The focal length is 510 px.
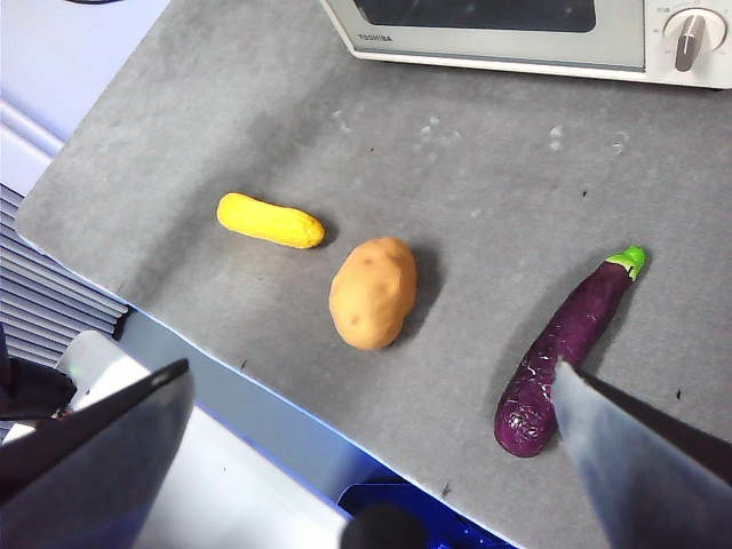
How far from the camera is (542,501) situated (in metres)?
0.330

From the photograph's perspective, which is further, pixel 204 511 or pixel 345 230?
pixel 345 230

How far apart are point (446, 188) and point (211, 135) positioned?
344mm

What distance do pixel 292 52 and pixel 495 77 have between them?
0.287 meters

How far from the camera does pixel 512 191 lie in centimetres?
43.5

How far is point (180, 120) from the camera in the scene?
0.697m

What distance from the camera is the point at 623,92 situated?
0.429m

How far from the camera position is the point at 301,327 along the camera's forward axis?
46.9cm

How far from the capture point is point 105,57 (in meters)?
1.297

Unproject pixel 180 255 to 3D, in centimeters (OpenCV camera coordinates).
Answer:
(-21.9, -1.9, 58.0)

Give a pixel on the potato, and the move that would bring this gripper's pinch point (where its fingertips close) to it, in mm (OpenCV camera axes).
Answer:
[372, 293], offset (-2, -10, 252)

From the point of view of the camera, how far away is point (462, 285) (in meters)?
0.418

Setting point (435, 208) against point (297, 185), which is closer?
point (435, 208)

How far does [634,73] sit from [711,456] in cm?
38.5

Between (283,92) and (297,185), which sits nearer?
(297,185)

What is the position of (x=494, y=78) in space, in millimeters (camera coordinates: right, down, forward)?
(114, -186, 495)

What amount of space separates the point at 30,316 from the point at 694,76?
5.584 ft

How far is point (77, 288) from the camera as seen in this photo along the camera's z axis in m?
1.610
